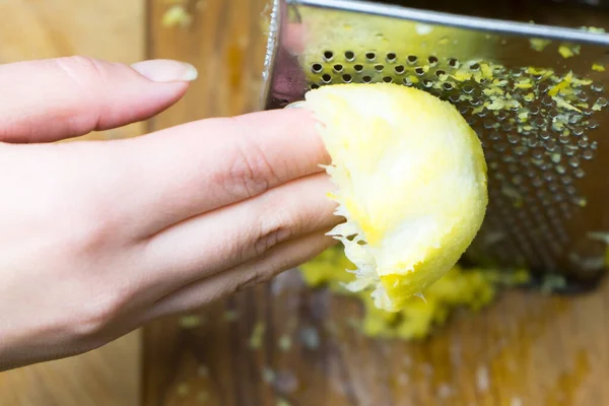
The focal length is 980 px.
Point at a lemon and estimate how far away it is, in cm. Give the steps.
Location: (399, 185)
Endpoints: (377, 83), (423, 290)
Apparent size = √((423 - 377)² + (290 - 83)²) = 212 px
Actual size ≈ 6.1 cm
Distance = focal length × actual size / apparent size = 980 × 6.1 / 212 = 28.2 cm
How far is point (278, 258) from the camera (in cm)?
32.0
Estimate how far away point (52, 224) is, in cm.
26.9
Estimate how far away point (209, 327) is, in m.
0.412
